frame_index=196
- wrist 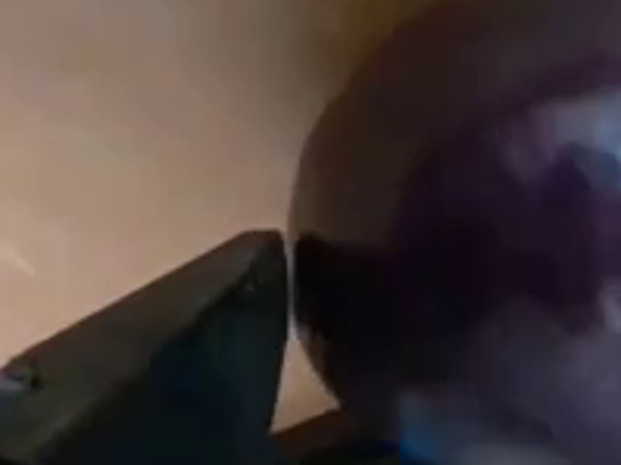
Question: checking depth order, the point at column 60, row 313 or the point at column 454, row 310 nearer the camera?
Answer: I'd say the point at column 454, row 310.

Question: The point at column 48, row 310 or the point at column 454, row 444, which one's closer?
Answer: The point at column 454, row 444 is nearer.

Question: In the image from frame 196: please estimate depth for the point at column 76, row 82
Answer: 137 mm, roughly.

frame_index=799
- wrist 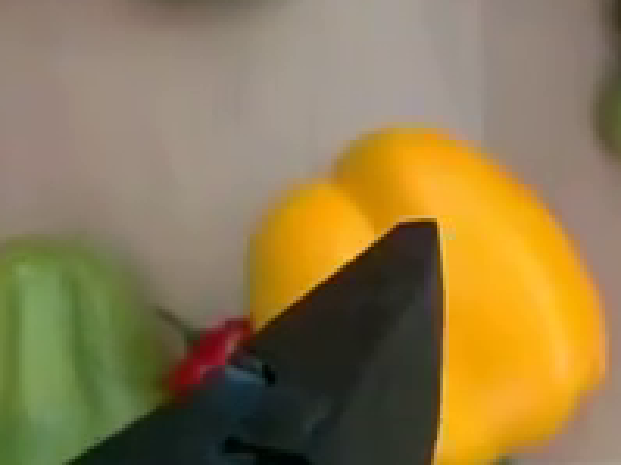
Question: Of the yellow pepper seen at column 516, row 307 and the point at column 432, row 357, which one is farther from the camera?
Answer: I think the yellow pepper seen at column 516, row 307.

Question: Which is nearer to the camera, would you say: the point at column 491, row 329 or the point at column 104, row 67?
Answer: The nearer one is the point at column 491, row 329.

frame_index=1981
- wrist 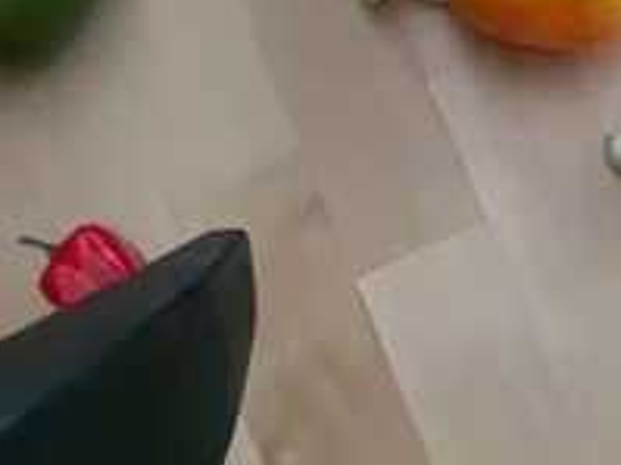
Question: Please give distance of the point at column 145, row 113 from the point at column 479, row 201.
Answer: About 119 mm.

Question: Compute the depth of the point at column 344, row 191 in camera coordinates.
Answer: 345 mm or so.

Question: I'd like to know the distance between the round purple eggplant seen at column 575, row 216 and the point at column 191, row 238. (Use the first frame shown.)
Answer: I'd say 83 mm.

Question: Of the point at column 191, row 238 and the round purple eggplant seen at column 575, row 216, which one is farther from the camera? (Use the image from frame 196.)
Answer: The point at column 191, row 238, it's more distant.

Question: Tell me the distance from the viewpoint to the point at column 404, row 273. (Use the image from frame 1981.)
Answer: I'd estimate 337 mm.

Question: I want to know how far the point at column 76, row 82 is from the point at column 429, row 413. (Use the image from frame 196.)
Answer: Looks like 63 mm.

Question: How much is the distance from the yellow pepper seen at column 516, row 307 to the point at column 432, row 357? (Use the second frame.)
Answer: Around 121 mm.

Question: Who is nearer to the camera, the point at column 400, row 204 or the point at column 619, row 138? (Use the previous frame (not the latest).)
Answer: The point at column 400, row 204, I think.

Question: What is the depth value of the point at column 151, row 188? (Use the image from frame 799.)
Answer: Looks like 296 mm.

